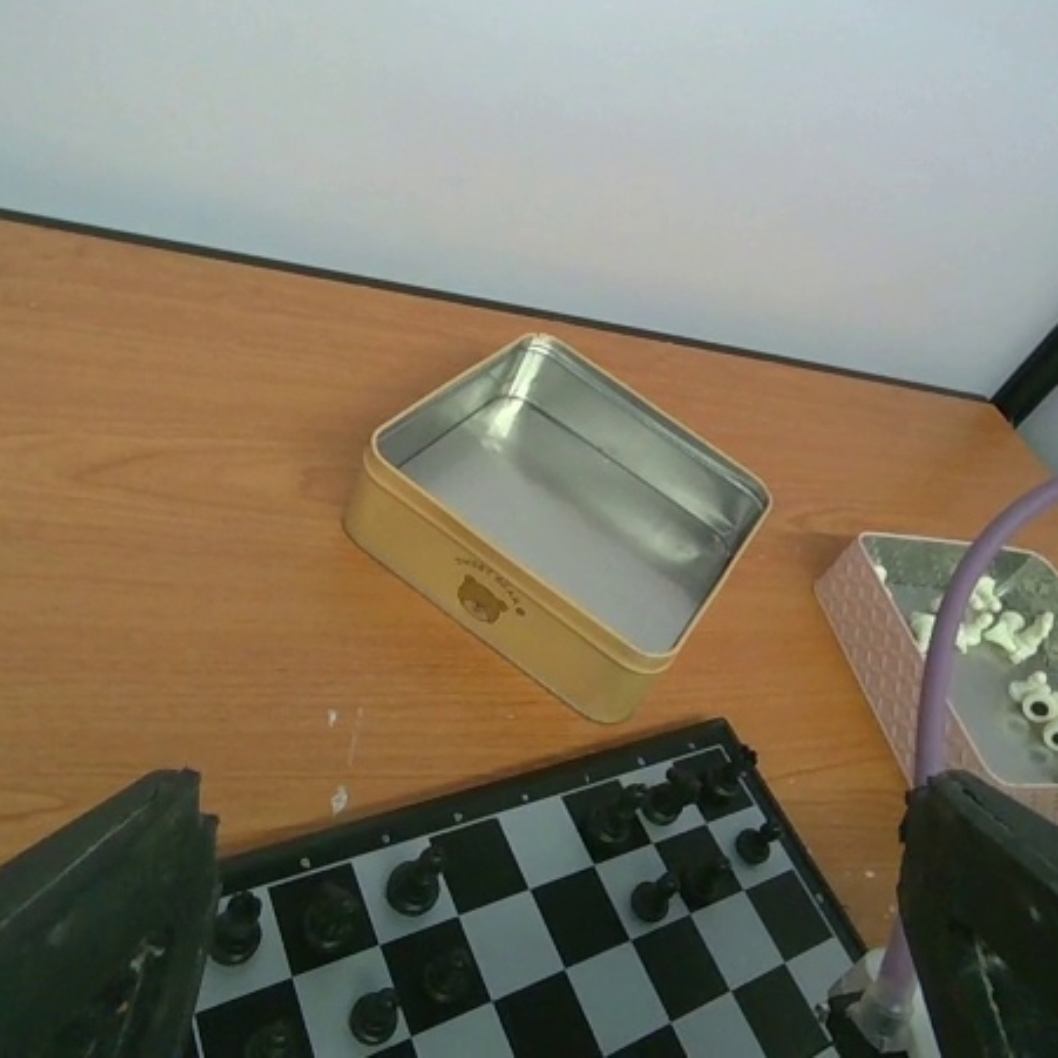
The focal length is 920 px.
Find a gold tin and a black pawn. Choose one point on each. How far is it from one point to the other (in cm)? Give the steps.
Gold tin: at (568, 524), depth ~ 54.1 cm
Black pawn: at (235, 930), depth ~ 29.5 cm
Gap across the image ~ 16.8 cm
Depth gap = 54.1 - 29.5 = 24.6 cm
Total distance = sqrt(gap across the image**2 + depth gap**2) = sqrt(16.8**2 + 24.6**2) = 29.8 cm
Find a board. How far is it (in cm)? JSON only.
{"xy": [573, 977], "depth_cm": 33.9}
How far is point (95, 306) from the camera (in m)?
0.525
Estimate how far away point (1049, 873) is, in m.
0.067
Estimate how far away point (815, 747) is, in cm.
49.1
